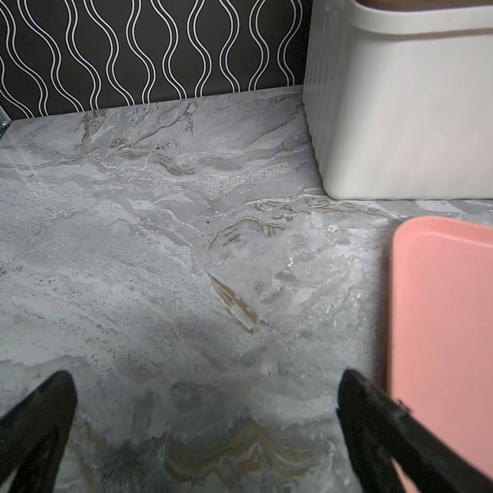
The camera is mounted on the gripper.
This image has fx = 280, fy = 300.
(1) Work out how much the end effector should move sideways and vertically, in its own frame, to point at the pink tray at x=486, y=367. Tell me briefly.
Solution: Go 154 mm right and 42 mm down.
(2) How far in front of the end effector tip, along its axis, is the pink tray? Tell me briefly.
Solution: 42 mm ahead.
